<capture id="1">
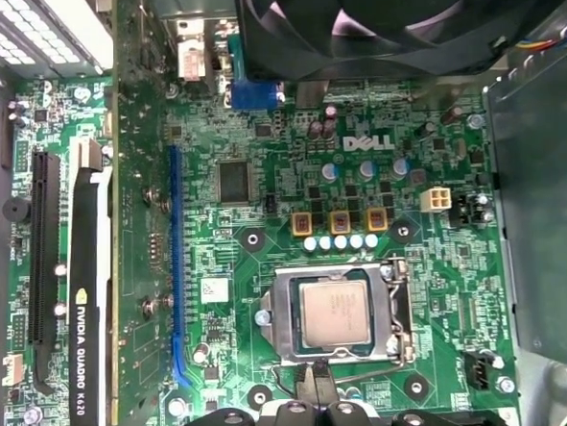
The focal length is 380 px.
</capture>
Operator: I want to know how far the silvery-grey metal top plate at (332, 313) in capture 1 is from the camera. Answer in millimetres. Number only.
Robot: 178
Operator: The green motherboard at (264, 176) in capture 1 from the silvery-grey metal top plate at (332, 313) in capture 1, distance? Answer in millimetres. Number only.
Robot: 75
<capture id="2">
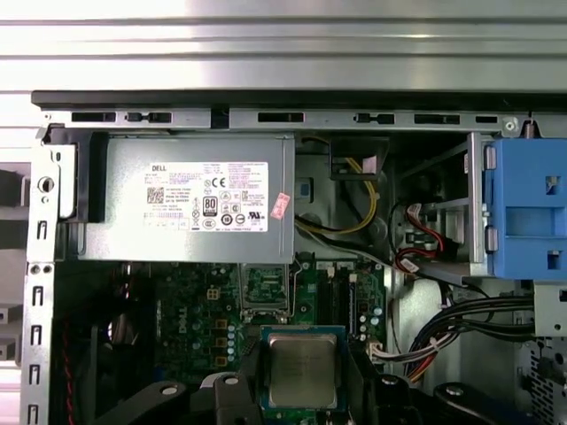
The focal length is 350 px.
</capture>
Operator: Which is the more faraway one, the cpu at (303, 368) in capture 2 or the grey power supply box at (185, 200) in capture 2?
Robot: grey power supply box
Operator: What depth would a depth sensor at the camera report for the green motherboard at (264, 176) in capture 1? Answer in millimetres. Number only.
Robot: 193
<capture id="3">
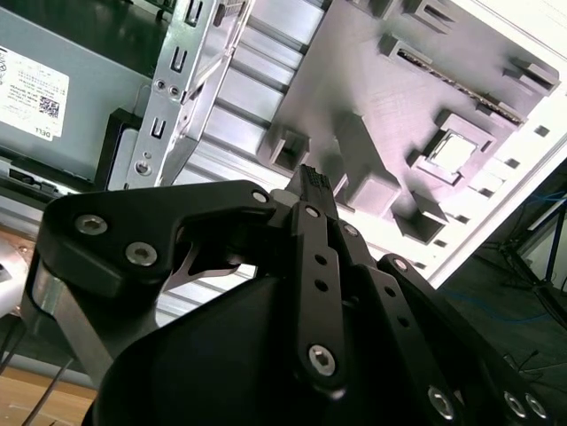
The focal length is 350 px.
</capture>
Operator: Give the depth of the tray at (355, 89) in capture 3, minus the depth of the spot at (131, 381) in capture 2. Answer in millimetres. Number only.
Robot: 68
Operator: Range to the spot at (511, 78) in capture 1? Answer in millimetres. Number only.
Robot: 190
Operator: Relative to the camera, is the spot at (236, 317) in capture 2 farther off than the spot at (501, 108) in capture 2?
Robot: Yes.
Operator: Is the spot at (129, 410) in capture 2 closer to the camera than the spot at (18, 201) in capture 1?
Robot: Yes.
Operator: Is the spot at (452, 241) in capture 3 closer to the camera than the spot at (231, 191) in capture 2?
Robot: No.
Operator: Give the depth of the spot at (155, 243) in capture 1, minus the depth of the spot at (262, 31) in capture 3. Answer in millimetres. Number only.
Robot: -164
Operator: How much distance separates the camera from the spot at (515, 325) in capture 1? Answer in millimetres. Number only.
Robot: 196
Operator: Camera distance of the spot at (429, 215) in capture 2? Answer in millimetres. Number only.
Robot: 294
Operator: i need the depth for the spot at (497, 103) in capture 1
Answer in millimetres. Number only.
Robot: 205
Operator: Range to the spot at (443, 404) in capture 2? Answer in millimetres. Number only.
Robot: 98
